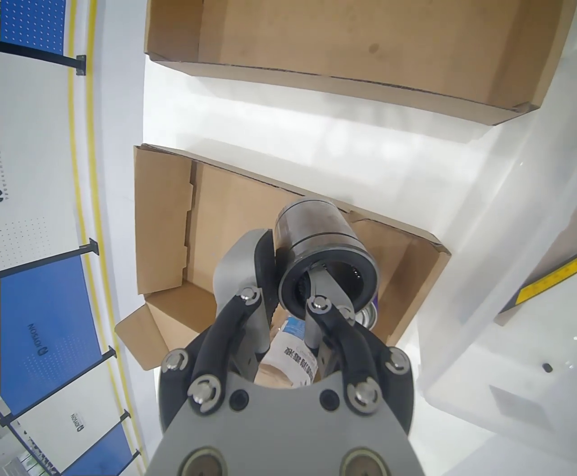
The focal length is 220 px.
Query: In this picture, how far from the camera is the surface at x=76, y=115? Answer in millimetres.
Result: Close to 1514 millimetres.
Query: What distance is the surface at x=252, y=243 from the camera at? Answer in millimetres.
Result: Roughly 111 millimetres from the viewpoint.
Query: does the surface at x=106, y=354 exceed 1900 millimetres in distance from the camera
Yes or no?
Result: Yes.
